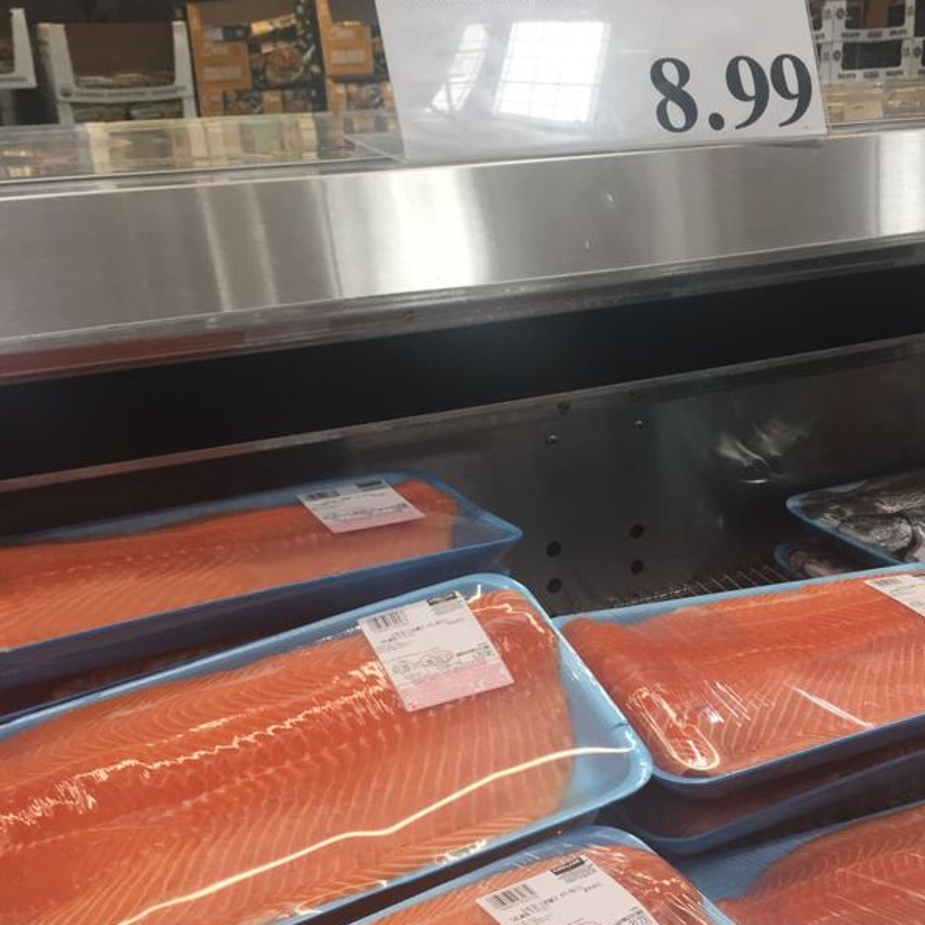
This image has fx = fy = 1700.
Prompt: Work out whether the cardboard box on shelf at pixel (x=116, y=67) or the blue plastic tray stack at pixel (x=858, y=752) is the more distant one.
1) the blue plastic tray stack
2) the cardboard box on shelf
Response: 2) the cardboard box on shelf

